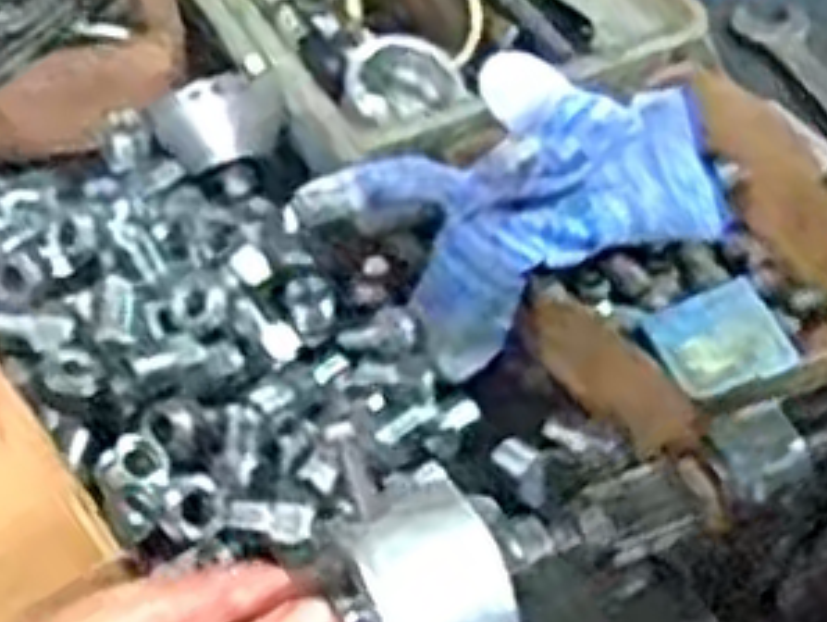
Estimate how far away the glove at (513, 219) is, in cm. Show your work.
Edges: (295, 197), (731, 228)
Real size: about 16.3 cm
Size in pixels = sqrt((731 - 295)^2 + (228 - 197)^2) = 437 px
Focal length: about 1650 px
Depth = focal length * real size / size in pixels = 1650 * 16.3 / 437 = 61.5 cm
